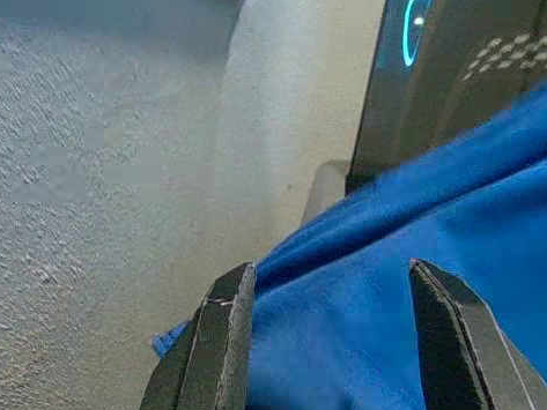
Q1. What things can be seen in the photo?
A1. Blue cloth, two gripper fingers, pale textured surface, dark glossy panel

Q2. For this image, determine the depth of the blue garment at (455, 233). I need it in m.
A2. Approximately 0.138m.

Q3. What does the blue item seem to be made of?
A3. Soft woven fabric

Q4. depth from camera for pixel (428, 193)
I need it in m.
A4. 0.145m or so.

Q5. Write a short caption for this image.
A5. Gripper at a piece of blue fabric

Q6. So how far away from us is pixel (368, 407) in this picture? I need it in m.
A6. Roughly 0.129m from the viewpoint.

Q7. Is pixel (176, 356) or is pixel (264, 319) the farther one from the camera?
A7. Pixel (264, 319) is farther.

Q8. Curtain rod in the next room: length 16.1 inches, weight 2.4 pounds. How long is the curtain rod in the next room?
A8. The curtain rod is 16.1 inches long.

